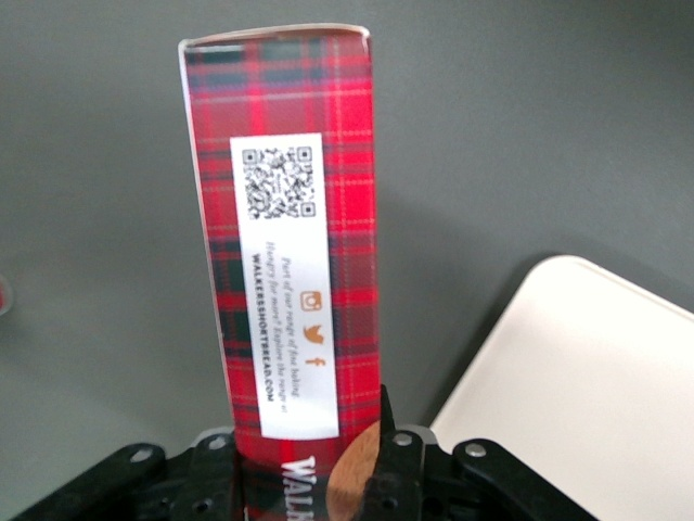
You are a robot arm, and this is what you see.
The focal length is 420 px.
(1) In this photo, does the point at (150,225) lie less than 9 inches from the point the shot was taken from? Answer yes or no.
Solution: no
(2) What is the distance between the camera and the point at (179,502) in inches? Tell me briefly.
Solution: 3.4 inches, roughly.
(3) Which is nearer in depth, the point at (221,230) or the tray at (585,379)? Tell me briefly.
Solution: It looks like the point at (221,230) is nearer.
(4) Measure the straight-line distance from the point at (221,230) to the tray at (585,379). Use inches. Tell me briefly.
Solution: The distance is about 14.5 inches.
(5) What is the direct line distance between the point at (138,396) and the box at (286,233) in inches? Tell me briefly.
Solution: Around 15.4 inches.
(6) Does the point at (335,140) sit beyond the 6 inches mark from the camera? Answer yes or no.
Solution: no
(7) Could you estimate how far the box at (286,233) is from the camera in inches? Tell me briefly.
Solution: Depth: 3.6 inches.
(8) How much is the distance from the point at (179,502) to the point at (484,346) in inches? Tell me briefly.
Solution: Around 12.4 inches.
